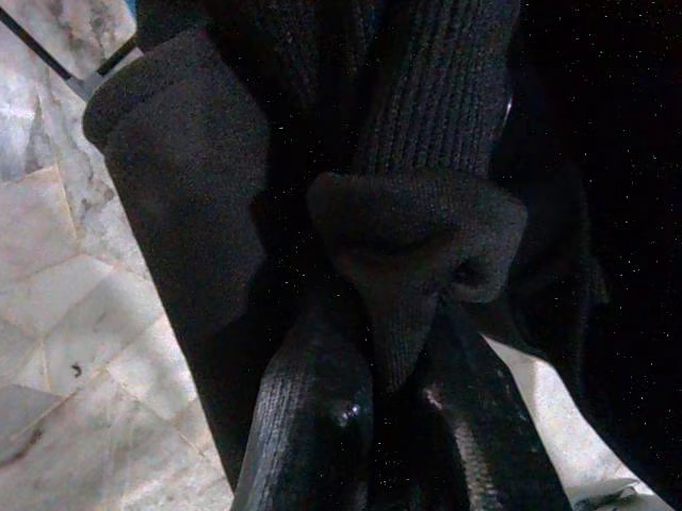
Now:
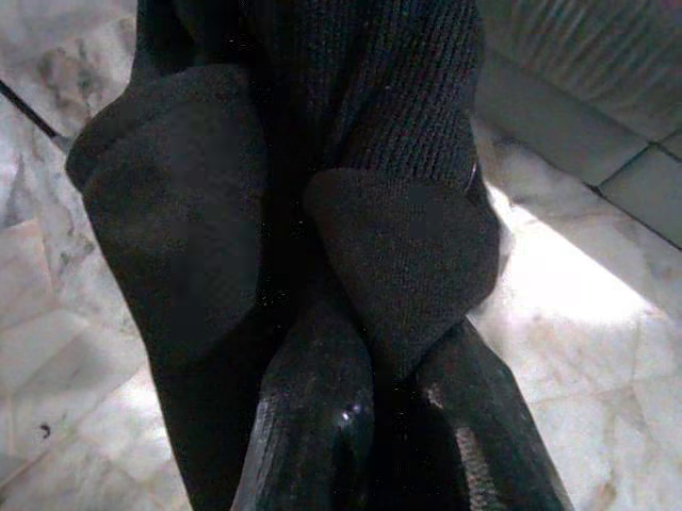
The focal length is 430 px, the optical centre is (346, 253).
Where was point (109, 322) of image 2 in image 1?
[131, 267]
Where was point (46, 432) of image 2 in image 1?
[77, 372]
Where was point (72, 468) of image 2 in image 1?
[103, 405]
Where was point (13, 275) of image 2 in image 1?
[37, 221]
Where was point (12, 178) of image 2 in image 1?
[30, 123]
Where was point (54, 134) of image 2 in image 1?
[69, 76]
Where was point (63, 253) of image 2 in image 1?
[84, 200]
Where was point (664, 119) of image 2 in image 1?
out of view
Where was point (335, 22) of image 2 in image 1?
moved
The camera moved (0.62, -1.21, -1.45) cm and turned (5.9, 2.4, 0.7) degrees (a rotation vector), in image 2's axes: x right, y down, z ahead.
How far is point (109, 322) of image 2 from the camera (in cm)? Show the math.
Same point in image 1: (131, 267)
Lens distortion: small
Without the rotation = (131, 267) rotated by (-5.9, -2.4, -0.7) degrees = (106, 315)
Disparity in y = 315 - 322 = -7 px, too small to triangulate
Depth ≈ 73.8 cm
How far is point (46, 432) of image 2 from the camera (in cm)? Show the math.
Same point in image 1: (77, 372)
Lens distortion: small
Without the rotation = (77, 372) rotated by (-5.9, -2.4, -0.7) degrees = (43, 429)
Disparity in x = 43 - 46 = -3 px, too small to triangulate
Depth ≈ 66.9 cm
